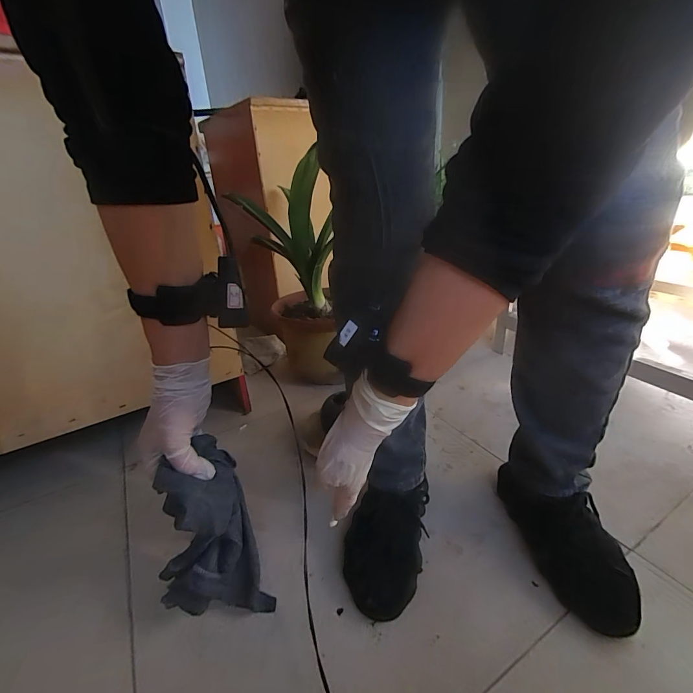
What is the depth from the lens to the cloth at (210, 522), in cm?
40.5
